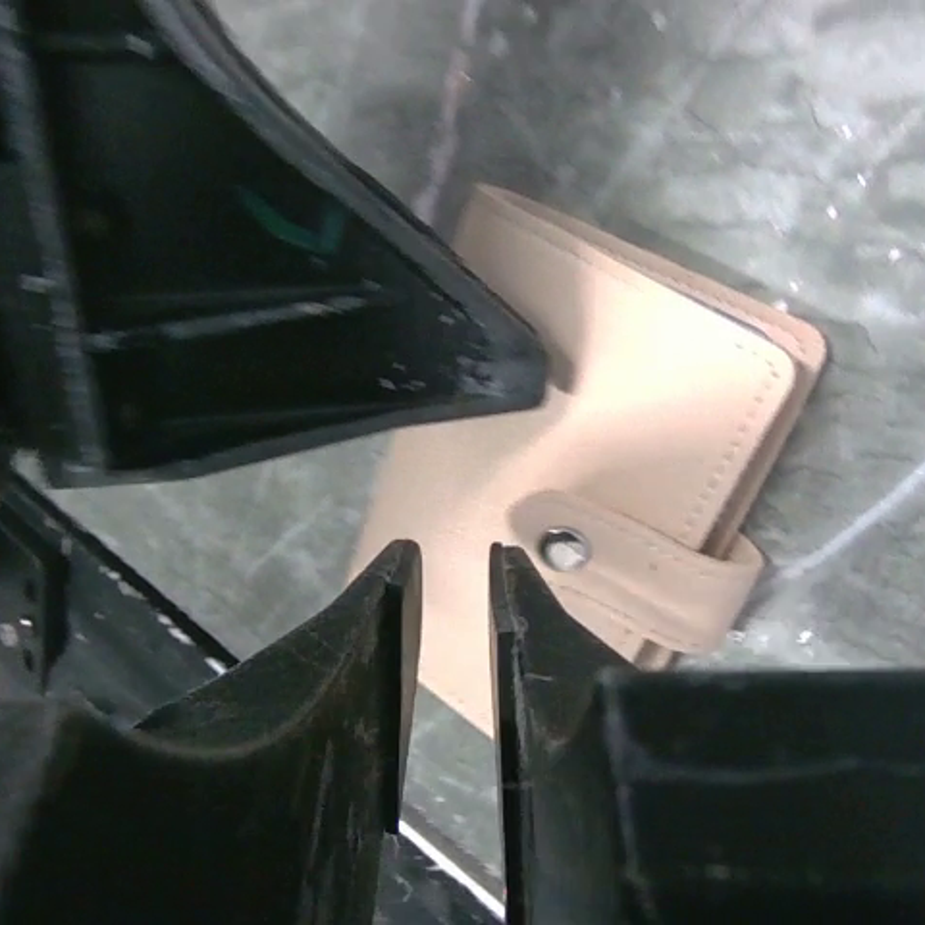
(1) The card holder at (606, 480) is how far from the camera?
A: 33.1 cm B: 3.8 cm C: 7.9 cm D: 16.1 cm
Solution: D
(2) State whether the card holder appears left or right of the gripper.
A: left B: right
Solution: B
